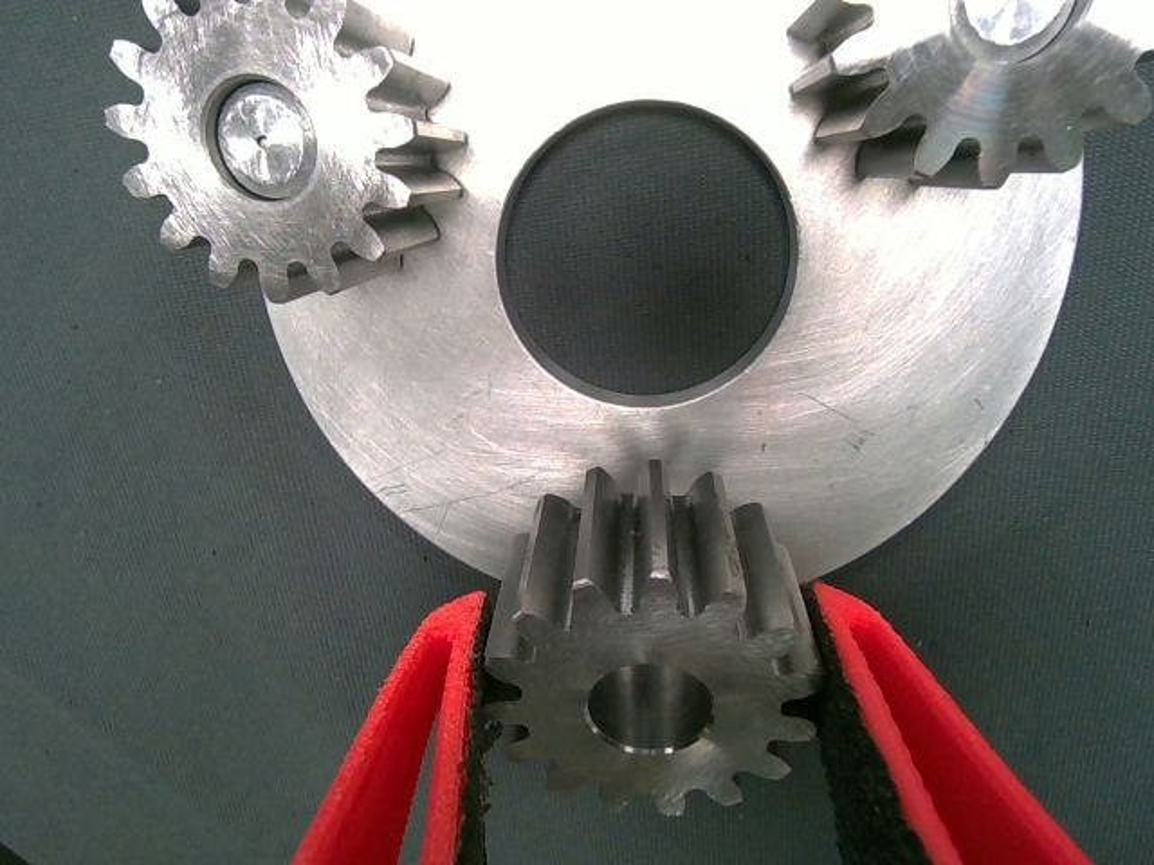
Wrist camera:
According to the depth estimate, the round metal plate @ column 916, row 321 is 11.2 cm from the camera.
